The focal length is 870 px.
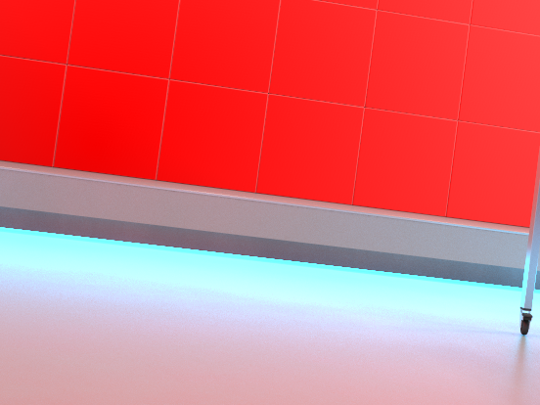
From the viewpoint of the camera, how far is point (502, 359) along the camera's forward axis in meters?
2.15

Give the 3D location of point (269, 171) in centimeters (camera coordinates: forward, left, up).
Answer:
(433, 0, 15)

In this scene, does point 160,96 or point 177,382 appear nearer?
point 177,382

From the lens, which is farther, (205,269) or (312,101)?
(312,101)

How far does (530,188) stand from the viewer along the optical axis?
4.61 m

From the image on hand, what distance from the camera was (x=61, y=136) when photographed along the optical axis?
13.5ft

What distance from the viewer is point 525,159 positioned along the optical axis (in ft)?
15.1

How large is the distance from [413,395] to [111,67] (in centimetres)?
288

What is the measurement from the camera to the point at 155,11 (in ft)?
13.7

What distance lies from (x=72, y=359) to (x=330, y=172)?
295 centimetres

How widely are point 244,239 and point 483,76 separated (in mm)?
1663

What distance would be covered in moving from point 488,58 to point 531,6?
361 millimetres

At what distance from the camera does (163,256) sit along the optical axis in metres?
3.27

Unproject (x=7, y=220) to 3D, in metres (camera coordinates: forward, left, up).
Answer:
(3.51, 1.08, -0.08)

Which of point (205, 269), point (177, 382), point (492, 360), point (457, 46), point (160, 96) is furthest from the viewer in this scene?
point (457, 46)

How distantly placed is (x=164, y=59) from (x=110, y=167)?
59 cm

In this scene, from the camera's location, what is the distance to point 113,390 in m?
1.39

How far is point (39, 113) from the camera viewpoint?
4.09 metres

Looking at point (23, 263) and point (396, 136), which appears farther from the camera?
point (396, 136)

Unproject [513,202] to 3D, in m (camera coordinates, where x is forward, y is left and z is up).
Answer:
(4.59, -1.26, 0.01)

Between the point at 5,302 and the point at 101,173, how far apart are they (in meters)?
2.24

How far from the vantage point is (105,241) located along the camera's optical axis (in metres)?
3.52

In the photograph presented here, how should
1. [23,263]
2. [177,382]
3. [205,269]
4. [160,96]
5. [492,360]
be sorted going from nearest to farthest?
[177,382], [492,360], [23,263], [205,269], [160,96]
